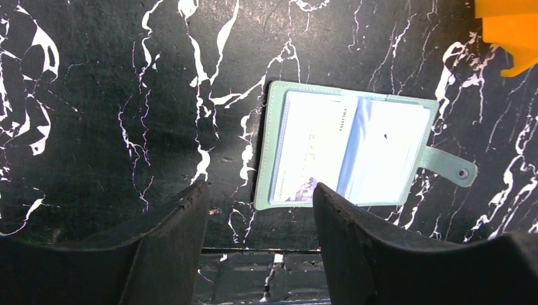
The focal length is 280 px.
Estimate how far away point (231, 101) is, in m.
0.197
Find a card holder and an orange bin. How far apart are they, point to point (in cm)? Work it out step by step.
Card holder: pixel (346, 136), depth ~ 22.4 cm
Orange bin: pixel (509, 17), depth ~ 20.6 cm
Difference across the image ~ 14.8 cm
Depth difference = 22.4 - 20.6 = 1.8 cm
Distance = sqrt(difference across the image**2 + depth difference**2) = sqrt(14.8**2 + 1.8**2) = 14.9 cm
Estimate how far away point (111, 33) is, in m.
0.164
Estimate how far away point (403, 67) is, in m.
0.223
